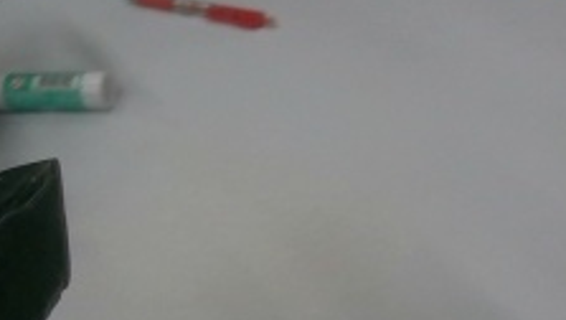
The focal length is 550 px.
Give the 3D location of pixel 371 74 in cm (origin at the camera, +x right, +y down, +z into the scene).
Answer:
(6.1, -5.8, 37.7)

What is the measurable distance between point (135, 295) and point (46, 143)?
14.2cm

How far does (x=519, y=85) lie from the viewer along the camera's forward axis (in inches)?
13.97

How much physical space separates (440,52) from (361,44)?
2.22 inches

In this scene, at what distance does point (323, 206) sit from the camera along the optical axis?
0.297 m

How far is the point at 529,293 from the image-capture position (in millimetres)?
249

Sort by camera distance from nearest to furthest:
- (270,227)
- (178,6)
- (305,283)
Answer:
(305,283) < (270,227) < (178,6)

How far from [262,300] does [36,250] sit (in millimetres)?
192

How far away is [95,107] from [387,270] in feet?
0.727

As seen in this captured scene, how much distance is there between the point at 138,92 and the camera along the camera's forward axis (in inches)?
15.25

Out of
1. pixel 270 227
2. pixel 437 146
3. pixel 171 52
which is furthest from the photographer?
pixel 171 52

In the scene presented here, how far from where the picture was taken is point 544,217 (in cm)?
27.8

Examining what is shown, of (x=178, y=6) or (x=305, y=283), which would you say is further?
(x=178, y=6)

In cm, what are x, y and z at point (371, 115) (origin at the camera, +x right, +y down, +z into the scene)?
(5.6, -2.8, 34.6)

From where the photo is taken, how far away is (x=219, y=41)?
0.426m

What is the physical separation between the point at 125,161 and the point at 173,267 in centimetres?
9.0

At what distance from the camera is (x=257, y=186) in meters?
0.311

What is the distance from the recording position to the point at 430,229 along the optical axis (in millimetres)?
279

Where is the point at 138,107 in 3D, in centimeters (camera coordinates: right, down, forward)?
(-9.8, -3.5, 37.4)

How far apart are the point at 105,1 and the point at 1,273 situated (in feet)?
1.536

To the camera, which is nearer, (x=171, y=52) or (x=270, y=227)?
(x=270, y=227)

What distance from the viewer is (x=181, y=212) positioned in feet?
0.994

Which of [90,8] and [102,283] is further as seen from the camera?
[90,8]
